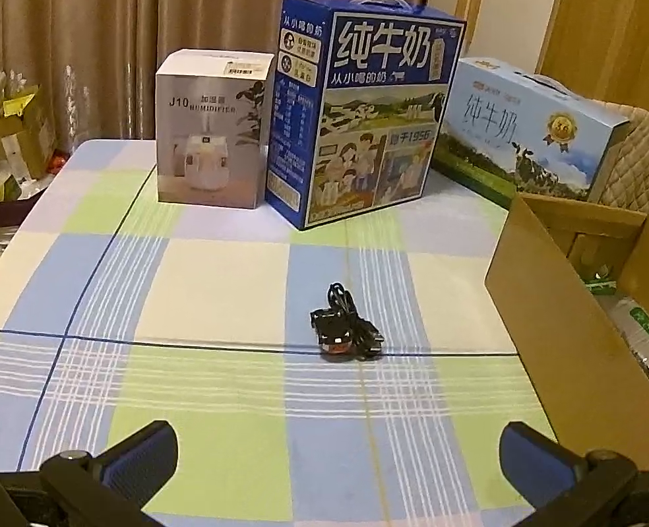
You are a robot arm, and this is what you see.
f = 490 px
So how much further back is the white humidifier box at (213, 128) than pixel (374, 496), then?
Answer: 23.1cm
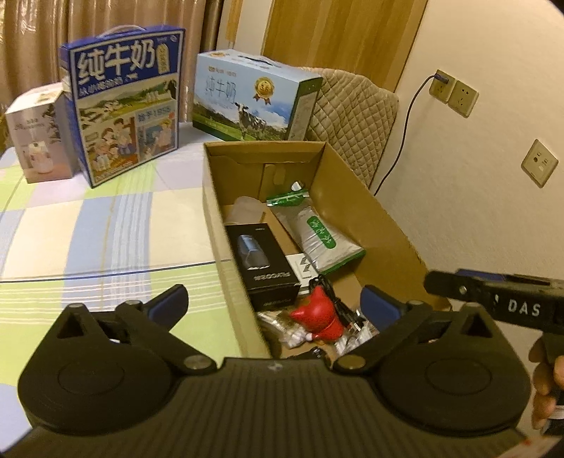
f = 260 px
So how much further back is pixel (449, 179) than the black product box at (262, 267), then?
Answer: 34.4cm
